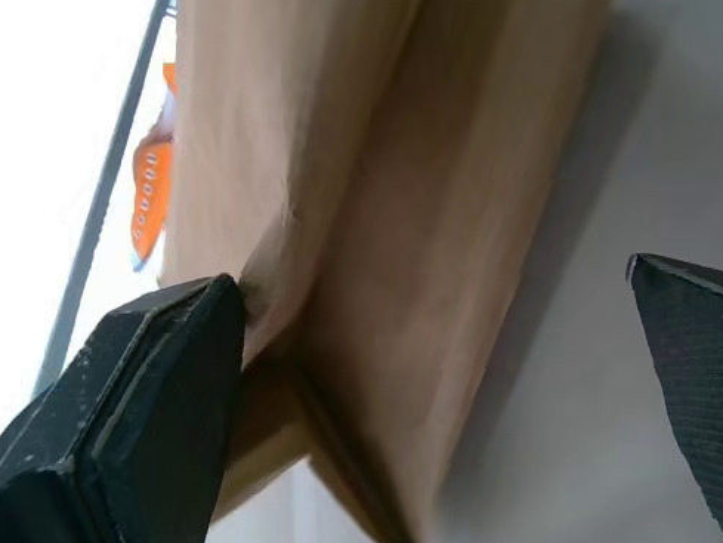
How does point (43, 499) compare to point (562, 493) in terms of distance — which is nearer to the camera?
point (43, 499)

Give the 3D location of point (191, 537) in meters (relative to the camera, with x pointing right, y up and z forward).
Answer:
(-0.021, -0.033, 0.073)

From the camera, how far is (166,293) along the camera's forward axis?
8.2 cm

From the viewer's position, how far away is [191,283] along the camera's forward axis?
0.281 feet

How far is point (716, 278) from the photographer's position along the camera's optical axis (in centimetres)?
7.9

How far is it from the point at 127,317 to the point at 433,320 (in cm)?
6.5

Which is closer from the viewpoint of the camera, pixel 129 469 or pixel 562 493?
pixel 129 469

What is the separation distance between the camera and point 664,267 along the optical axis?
9.0cm

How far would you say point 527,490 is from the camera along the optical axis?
125 millimetres

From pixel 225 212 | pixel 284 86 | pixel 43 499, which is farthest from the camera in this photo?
pixel 225 212

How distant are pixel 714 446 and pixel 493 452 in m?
0.059

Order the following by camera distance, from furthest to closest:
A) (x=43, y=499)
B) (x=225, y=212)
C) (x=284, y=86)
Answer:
(x=225, y=212) > (x=284, y=86) > (x=43, y=499)

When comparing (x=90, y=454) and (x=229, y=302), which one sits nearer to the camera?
(x=90, y=454)

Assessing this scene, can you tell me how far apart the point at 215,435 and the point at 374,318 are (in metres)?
0.050

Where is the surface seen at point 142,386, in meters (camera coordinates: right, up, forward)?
(-0.024, -0.012, 0.064)

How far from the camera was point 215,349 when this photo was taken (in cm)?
8.4

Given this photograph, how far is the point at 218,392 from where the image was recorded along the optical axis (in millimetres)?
85

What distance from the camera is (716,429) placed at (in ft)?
0.251

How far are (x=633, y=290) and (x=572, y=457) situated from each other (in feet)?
0.117

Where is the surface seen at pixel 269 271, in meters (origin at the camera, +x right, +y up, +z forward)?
(-0.014, 0.000, 0.093)

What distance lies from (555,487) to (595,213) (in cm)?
5.6

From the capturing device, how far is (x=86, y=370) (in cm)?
6.4

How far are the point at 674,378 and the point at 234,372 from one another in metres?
0.068
